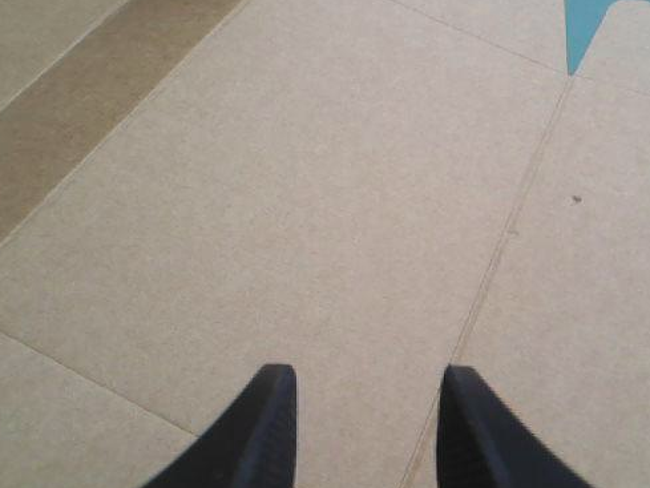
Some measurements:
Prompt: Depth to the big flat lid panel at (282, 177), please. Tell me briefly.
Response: The big flat lid panel at (282, 177) sits about 32.5 cm away.

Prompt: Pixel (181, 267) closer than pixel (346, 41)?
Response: yes

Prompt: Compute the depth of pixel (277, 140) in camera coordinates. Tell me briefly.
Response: About 34.0 cm.

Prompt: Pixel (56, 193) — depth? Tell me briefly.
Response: The camera is 31.8 cm from pixel (56, 193).

